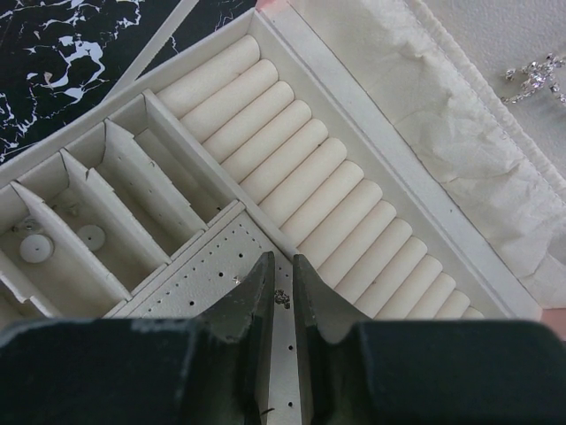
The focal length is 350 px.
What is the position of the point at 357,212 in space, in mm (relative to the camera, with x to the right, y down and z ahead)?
(37, -2, 181)

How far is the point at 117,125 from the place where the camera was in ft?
0.465

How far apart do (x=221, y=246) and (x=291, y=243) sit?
3.6 cm

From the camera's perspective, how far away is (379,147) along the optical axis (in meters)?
0.175

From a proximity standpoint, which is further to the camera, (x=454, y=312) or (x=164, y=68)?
(x=454, y=312)

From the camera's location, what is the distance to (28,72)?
0.203 m

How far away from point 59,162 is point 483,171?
18.1cm

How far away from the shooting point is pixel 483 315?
0.194 metres

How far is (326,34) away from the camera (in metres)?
0.171

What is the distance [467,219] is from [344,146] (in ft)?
0.255

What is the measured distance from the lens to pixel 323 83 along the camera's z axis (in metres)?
0.171

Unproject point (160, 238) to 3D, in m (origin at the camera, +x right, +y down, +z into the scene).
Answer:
(-0.061, 0.011, 0.167)

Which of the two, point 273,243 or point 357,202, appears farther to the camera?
point 357,202

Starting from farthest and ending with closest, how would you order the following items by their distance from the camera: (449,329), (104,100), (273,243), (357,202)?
(357,202) → (273,243) → (104,100) → (449,329)

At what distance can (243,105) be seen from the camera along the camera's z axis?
170 mm

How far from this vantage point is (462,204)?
0.181 metres

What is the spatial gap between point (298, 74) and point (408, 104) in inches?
2.17
